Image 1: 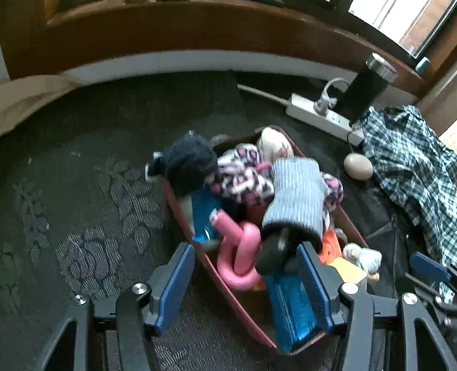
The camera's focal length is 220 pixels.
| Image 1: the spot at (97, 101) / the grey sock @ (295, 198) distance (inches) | 15 |
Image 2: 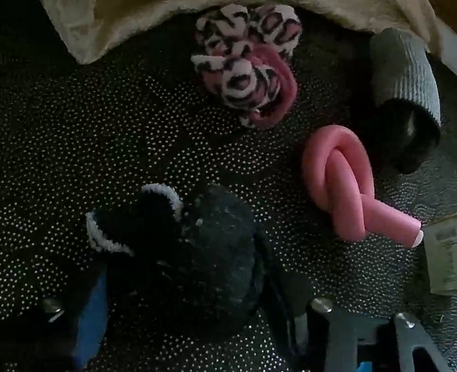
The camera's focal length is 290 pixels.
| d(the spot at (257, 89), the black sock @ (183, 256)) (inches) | 3 |
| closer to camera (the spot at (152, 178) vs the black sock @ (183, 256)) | black sock @ (183, 256) |
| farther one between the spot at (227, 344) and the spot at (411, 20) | spot at (411, 20) |
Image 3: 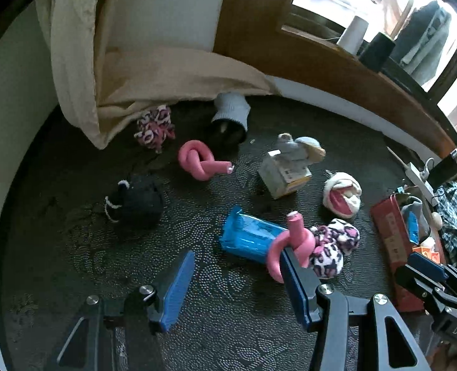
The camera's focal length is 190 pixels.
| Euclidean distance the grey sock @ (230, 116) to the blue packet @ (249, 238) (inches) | 6 |
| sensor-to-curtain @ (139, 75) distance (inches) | 10 |
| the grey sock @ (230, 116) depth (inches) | 10 |
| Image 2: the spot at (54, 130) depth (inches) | 5 |
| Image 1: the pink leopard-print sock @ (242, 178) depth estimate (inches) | 7 |
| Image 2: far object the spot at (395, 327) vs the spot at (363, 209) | spot at (363, 209) |
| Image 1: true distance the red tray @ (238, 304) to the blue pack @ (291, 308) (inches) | 2 |
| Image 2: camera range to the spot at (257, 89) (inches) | 5 |
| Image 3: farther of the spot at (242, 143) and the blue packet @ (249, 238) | spot at (242, 143) |
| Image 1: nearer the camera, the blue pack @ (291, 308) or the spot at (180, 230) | blue pack @ (291, 308) |
